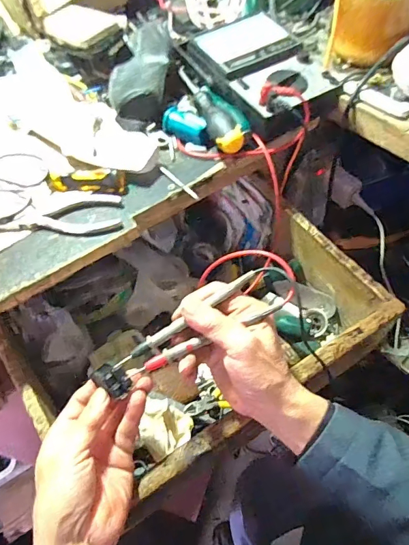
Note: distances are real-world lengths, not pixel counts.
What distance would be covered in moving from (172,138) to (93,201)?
5.05 inches

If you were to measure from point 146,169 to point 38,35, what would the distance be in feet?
1.04

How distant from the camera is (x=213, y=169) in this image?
463mm

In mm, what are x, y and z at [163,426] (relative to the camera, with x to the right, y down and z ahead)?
(-44, 167, 417)

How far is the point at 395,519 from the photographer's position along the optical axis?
0.32 m

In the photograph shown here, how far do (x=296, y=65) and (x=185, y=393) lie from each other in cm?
40.3

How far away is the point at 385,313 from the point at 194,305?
8.97 inches

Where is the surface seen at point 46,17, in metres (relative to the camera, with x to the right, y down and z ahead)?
(-0.215, -0.341, 0.578)

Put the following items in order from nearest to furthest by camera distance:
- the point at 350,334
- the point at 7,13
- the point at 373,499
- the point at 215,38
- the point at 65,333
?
the point at 373,499 → the point at 350,334 → the point at 65,333 → the point at 215,38 → the point at 7,13

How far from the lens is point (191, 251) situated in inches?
22.64

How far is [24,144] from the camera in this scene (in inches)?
19.05

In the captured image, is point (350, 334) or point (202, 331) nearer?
point (202, 331)

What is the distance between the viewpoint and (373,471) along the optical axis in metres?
0.32

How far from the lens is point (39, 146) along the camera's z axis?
47.9 centimetres

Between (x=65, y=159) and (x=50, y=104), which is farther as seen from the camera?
(x=50, y=104)

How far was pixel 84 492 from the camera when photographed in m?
0.29

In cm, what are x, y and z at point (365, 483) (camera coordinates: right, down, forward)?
(13.3, 17.6, 32.3)

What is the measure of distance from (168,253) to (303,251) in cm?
18.1

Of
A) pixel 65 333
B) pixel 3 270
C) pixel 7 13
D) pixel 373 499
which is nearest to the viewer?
pixel 373 499

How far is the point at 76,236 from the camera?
1.352 feet

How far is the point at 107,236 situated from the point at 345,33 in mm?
390

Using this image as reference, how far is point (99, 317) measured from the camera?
0.52m

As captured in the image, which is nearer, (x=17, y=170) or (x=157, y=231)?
(x=17, y=170)
